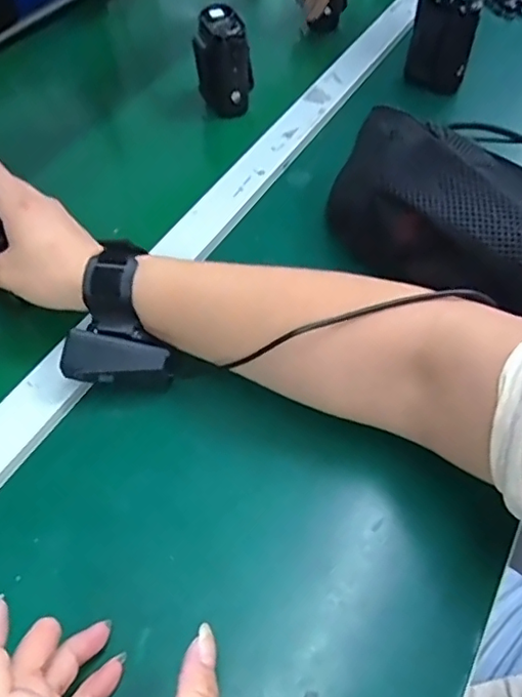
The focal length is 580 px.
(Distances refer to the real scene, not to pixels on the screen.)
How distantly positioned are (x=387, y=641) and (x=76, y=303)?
0.946 feet

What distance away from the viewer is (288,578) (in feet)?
1.067

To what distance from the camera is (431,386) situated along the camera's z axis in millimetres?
326

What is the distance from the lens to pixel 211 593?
31.6cm

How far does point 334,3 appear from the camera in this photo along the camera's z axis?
781mm

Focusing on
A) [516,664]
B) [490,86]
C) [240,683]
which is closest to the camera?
[240,683]

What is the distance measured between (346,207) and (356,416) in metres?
0.215

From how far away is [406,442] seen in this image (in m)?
0.356

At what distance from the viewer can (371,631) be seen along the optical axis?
1.003ft

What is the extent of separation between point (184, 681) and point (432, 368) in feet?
0.666

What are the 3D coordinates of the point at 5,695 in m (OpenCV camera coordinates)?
(-0.097, 0.131, 0.205)

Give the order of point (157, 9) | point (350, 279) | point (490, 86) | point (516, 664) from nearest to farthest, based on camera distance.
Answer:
point (350, 279), point (516, 664), point (490, 86), point (157, 9)

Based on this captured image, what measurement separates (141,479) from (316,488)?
4.38 inches

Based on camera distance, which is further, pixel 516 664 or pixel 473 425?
pixel 516 664

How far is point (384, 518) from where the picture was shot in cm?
34.0

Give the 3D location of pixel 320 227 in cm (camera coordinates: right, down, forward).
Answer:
(5.4, -10.7, 53.7)

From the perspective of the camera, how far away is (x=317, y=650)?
0.297 m

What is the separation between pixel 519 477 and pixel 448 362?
7.5 cm

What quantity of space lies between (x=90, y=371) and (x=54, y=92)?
0.648 meters

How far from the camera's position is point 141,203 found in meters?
1.043

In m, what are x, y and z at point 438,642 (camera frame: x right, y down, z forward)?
(0.097, 0.159, 0.300)

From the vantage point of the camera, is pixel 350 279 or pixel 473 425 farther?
pixel 350 279
